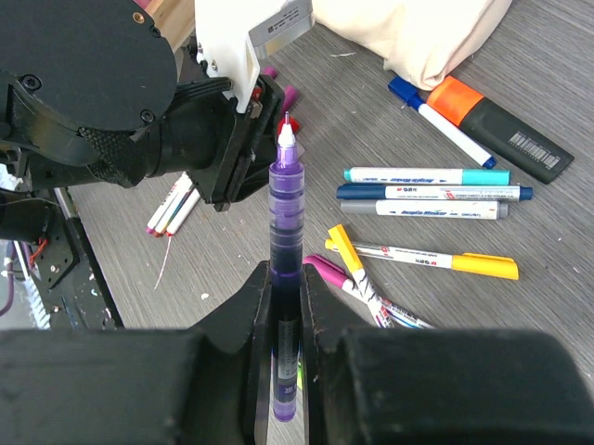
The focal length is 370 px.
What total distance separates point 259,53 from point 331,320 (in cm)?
15.9

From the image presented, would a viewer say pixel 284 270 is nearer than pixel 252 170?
Yes

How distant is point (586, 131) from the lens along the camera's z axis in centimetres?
24.2

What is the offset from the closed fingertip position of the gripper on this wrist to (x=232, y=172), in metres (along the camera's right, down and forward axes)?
(-0.040, -0.056, 0.109)

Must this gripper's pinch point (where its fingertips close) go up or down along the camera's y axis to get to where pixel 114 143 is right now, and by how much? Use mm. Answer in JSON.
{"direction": "up", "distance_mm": 52}

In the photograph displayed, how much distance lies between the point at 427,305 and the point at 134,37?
24.7 cm

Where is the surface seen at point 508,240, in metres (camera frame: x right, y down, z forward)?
(0.151, 0.010, 0.253)

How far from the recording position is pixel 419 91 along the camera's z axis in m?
0.29

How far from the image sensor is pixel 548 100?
25.5 cm

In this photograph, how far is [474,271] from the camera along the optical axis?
0.830 ft

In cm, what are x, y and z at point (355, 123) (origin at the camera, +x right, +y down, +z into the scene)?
(5.6, -9.1, 32.1)

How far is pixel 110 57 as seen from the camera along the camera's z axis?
0.417 ft

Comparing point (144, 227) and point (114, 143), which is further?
point (144, 227)

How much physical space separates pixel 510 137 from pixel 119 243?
41.9 cm

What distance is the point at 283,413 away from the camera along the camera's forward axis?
13.3 centimetres

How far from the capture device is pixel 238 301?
99mm

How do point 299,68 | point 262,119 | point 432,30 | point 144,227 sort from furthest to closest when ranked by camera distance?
point 144,227 → point 299,68 → point 432,30 → point 262,119

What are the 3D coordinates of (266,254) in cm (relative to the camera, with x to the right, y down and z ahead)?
(-2.4, 2.6, 34.3)

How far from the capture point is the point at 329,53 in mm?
345

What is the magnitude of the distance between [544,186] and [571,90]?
70mm

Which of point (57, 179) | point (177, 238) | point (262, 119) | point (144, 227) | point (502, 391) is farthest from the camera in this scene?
point (144, 227)

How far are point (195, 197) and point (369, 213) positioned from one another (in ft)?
0.62

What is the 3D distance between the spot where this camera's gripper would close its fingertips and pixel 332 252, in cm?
16.7

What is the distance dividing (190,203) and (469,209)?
10.61 inches

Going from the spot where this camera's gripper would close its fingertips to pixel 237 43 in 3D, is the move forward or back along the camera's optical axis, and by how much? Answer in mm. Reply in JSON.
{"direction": "forward", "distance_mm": 45}

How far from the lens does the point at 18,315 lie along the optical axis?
0.52 meters
